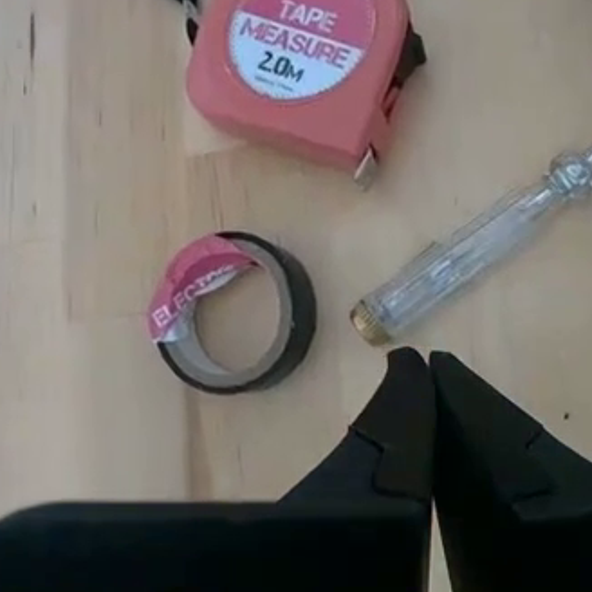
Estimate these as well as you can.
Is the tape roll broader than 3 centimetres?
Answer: yes
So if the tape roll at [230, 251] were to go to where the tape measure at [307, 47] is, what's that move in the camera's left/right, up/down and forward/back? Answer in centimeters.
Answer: right by 2.1 centimetres, up by 5.3 centimetres, back by 0.4 centimetres
